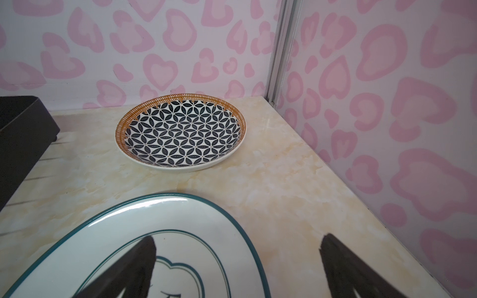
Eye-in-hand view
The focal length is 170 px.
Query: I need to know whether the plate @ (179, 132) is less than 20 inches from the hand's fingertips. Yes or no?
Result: Yes.
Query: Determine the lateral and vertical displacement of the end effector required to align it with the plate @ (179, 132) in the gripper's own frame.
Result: Left by 4.2 inches, down by 0.9 inches.
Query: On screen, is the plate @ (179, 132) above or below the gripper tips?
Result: Above.
